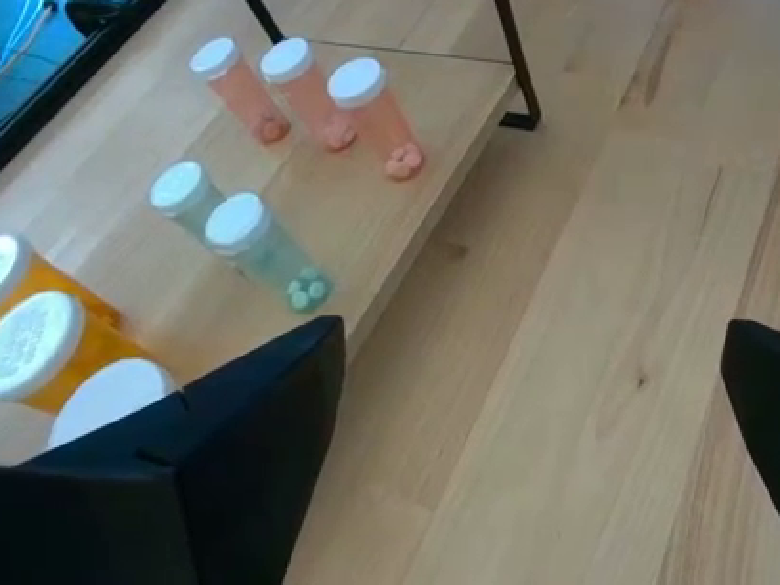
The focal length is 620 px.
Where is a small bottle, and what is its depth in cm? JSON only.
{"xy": [360, 90], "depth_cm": 27.6}
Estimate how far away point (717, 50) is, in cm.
37.5
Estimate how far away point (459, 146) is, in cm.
32.6
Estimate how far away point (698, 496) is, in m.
0.24
